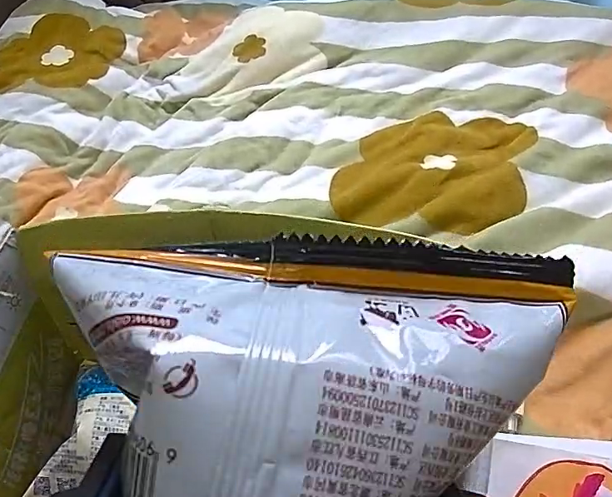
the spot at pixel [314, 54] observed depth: 832 mm.
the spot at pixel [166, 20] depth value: 1020 mm.
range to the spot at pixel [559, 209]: 540 mm.
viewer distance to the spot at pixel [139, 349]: 84 mm.
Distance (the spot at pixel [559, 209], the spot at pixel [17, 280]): 541 mm.
